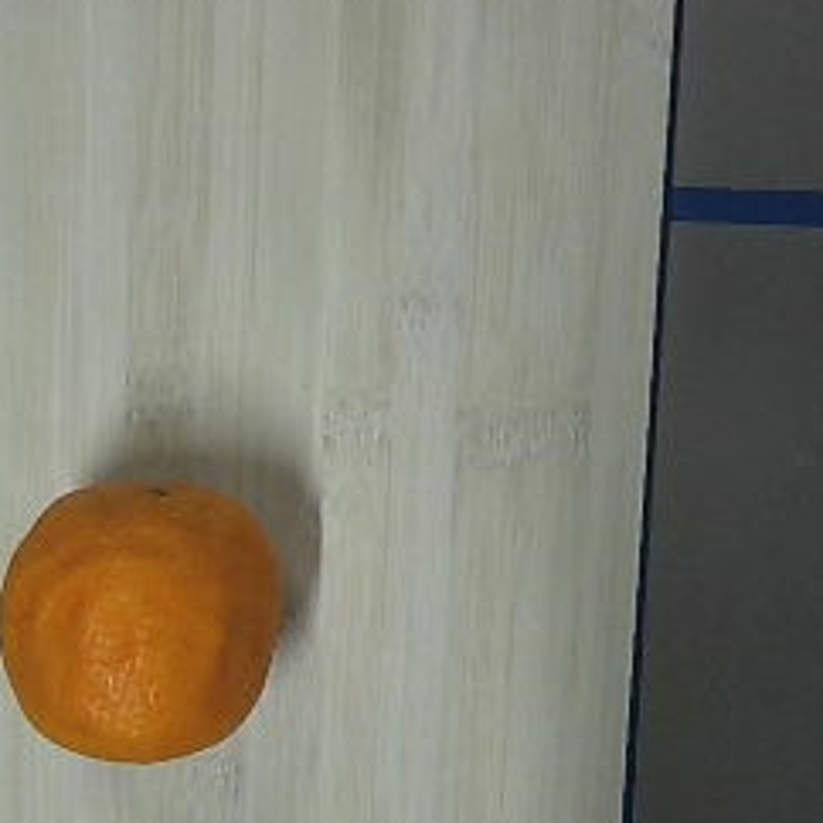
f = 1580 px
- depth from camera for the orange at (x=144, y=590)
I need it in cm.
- roughly 40 cm
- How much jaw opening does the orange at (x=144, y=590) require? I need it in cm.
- roughly 7 cm
